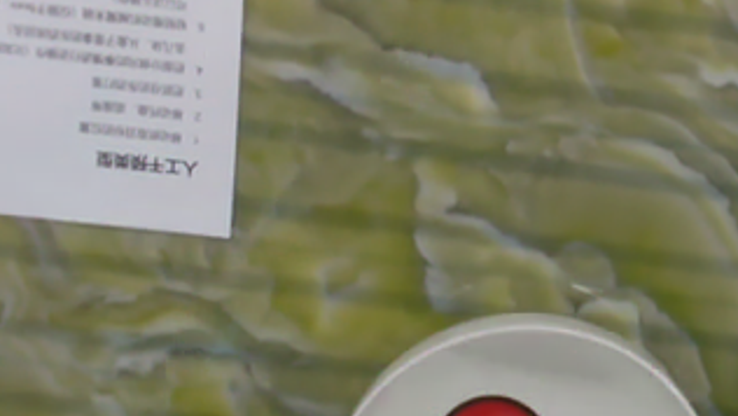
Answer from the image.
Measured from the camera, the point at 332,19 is 53.3 cm away.
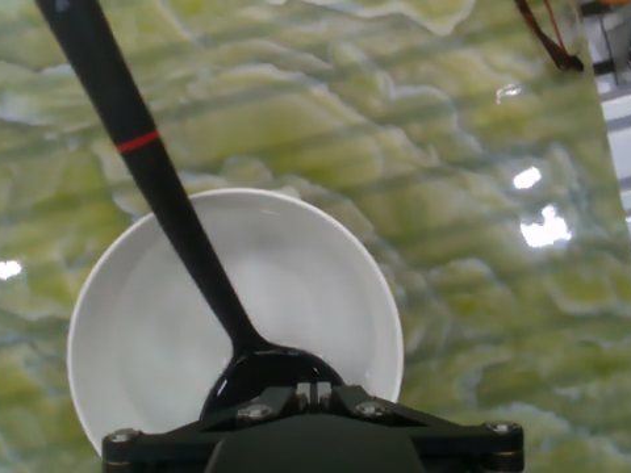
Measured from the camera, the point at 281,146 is 40.0 cm away.
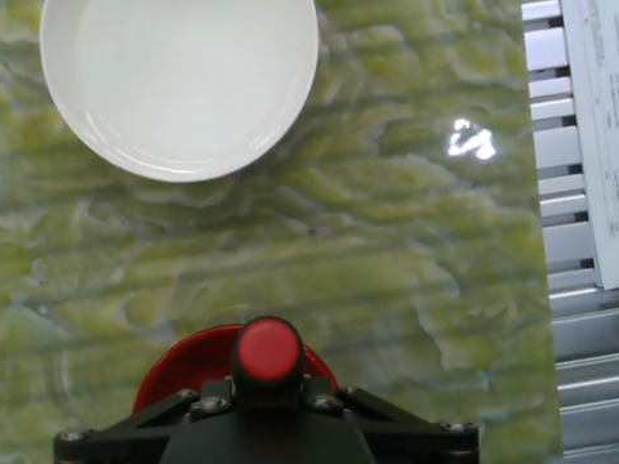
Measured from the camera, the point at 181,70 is 43.8 cm away.
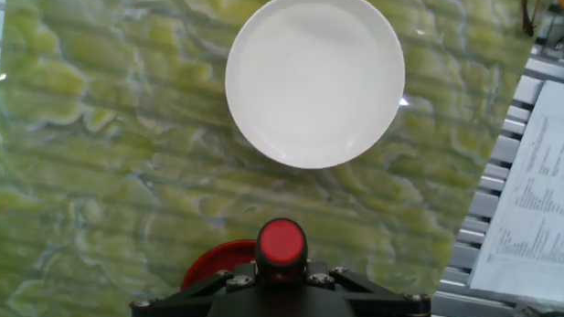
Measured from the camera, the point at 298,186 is 53.2 cm away.
